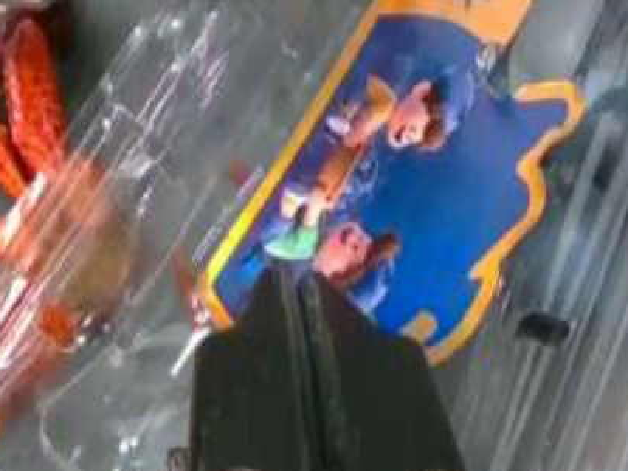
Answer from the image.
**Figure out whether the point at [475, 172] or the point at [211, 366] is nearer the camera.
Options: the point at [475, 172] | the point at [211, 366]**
the point at [211, 366]

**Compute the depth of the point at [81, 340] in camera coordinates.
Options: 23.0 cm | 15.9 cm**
15.9 cm

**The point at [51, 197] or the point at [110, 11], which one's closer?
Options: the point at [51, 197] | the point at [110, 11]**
the point at [51, 197]

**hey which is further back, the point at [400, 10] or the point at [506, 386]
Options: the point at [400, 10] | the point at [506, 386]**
the point at [400, 10]

